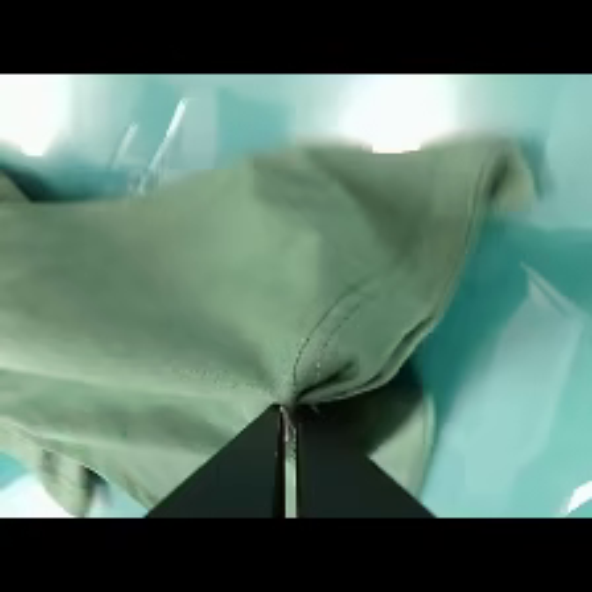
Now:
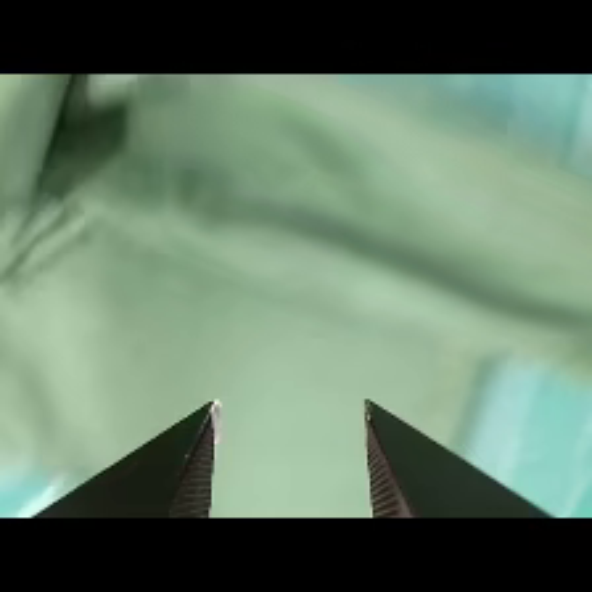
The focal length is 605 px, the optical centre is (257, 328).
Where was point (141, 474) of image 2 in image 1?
on the gripper
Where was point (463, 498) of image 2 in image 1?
on the gripper
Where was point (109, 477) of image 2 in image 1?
on the gripper
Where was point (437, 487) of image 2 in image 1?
on the gripper
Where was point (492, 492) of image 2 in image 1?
on the gripper
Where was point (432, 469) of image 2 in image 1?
on the gripper
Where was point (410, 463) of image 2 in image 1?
on the gripper
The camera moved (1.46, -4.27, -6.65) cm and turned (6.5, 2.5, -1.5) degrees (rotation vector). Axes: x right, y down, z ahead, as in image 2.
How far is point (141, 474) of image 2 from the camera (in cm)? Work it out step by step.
Match in image 1: it moves with the camera, so can't triangulate
Depth ~ 12.1 cm
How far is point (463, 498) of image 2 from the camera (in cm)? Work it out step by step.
Match in image 1: it moves with the camera, so can't triangulate
Depth ~ 10.9 cm
